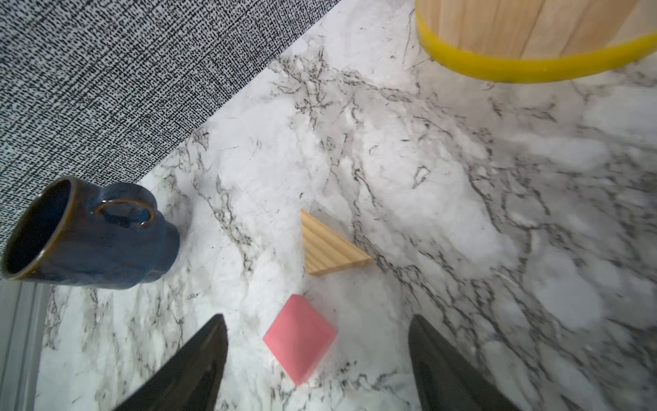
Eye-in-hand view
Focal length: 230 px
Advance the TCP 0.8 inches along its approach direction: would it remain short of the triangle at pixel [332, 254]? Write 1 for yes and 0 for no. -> 1
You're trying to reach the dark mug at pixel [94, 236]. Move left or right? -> left
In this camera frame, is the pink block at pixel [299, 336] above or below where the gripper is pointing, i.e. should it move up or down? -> down
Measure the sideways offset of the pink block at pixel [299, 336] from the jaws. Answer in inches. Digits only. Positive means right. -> -0.4
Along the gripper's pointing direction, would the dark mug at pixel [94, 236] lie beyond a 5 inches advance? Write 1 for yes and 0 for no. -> 0
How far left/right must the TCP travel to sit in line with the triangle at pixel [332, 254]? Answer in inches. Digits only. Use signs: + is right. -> 0.4
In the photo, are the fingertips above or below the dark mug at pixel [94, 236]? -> below
